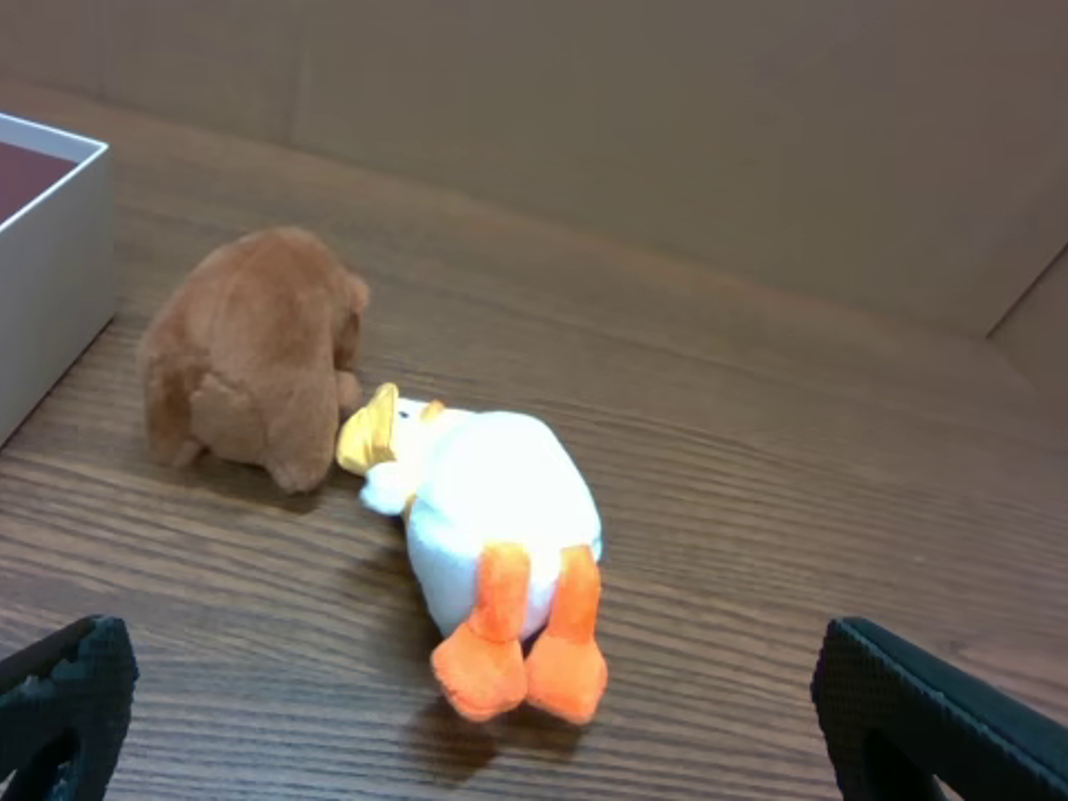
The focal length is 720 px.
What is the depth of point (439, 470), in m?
0.265
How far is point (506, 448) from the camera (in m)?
0.264
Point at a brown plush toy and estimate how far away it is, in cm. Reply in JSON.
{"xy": [250, 343], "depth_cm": 27.9}
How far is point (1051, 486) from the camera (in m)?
0.513
